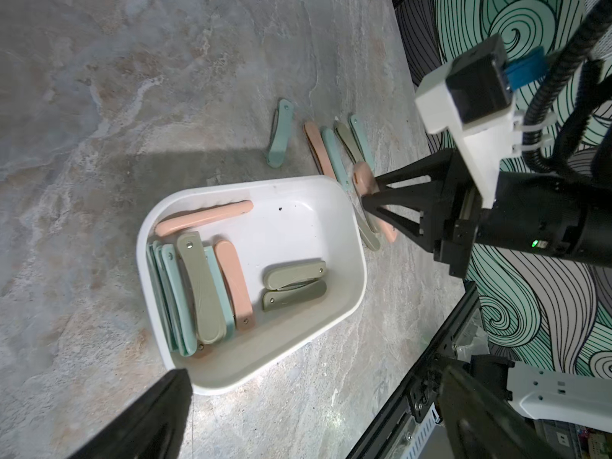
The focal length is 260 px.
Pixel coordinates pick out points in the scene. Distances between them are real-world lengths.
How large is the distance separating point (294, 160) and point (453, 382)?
328 millimetres

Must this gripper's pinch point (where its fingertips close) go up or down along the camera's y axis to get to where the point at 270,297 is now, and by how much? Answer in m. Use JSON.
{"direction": "down", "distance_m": 0.025}

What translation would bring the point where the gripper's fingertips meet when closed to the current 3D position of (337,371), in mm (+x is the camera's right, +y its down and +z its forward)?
(44, 143, 277)

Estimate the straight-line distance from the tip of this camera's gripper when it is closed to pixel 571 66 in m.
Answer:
0.18

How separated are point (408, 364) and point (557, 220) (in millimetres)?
385

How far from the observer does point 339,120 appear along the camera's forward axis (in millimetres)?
445

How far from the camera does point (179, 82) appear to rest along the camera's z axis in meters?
0.29

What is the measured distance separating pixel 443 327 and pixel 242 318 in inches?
19.48

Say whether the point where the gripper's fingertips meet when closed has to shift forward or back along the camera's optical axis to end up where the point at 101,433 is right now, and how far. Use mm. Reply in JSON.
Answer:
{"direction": "back", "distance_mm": 28}

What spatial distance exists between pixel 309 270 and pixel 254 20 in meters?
0.33

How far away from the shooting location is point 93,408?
21.2 centimetres

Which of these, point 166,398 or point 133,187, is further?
point 133,187

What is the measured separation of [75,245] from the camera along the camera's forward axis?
0.719 ft

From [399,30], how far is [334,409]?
758mm

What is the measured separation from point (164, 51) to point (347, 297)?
339 millimetres

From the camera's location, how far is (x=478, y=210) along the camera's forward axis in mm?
195

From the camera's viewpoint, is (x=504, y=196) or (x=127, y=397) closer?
(x=504, y=196)

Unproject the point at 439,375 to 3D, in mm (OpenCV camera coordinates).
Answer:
(259, 265, 484)

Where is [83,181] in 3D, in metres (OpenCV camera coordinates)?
(-0.192, -0.039, 0.228)

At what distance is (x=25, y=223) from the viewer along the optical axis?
203 mm

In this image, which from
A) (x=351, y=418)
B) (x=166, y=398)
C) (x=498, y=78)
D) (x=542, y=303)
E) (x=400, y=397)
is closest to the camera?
(x=166, y=398)

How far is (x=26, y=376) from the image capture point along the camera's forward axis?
193mm

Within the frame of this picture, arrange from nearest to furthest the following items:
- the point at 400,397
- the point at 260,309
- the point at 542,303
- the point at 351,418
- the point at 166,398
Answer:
the point at 166,398 < the point at 260,309 < the point at 351,418 < the point at 400,397 < the point at 542,303

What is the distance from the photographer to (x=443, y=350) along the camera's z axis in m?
0.54

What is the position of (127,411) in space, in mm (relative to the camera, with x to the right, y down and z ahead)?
(-51, 49, 73)

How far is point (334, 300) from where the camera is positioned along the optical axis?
34.4 cm

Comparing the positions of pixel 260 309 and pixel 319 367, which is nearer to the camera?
pixel 260 309
